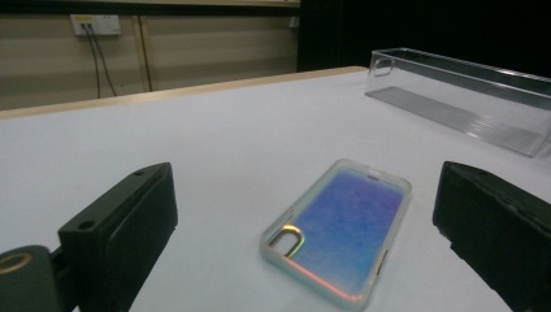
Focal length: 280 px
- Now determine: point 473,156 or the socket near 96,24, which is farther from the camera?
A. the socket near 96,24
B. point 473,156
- A
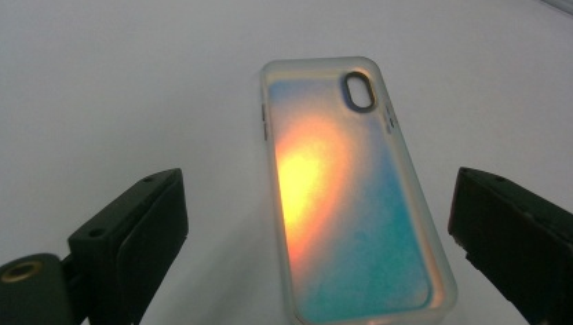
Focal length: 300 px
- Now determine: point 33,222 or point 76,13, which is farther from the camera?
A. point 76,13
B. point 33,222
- A
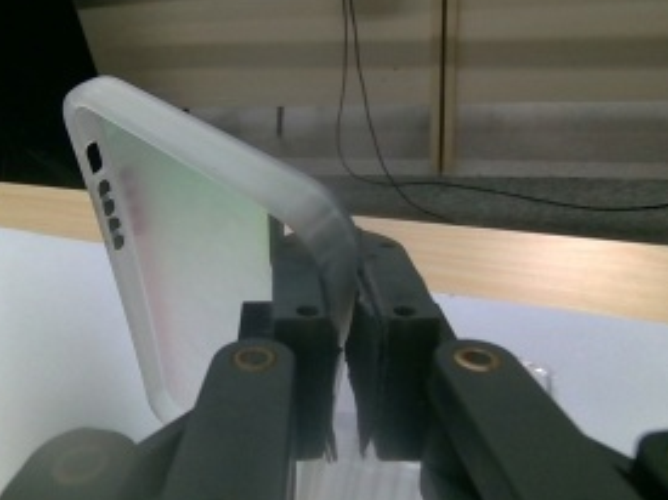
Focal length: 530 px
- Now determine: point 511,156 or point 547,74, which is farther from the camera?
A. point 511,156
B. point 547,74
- A
